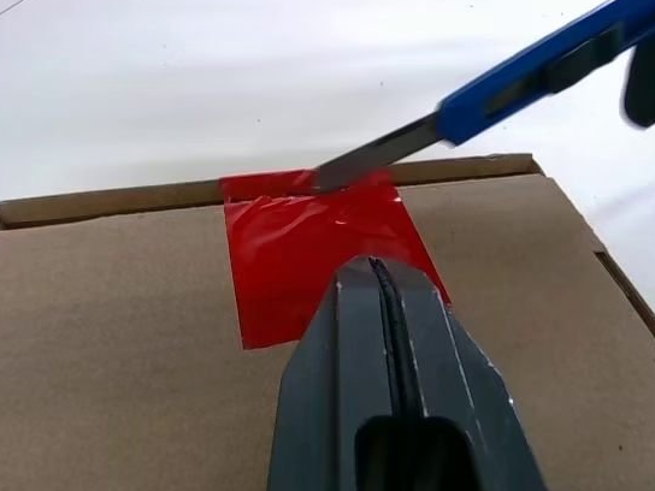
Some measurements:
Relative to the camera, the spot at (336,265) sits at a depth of 10.6 cm.
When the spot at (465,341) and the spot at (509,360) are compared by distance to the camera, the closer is the spot at (465,341).
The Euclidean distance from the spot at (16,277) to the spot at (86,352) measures 2.4 cm.
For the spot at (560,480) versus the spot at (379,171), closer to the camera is the spot at (560,480).
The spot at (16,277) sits 9.7 cm from the camera.
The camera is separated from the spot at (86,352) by 8.9 cm.
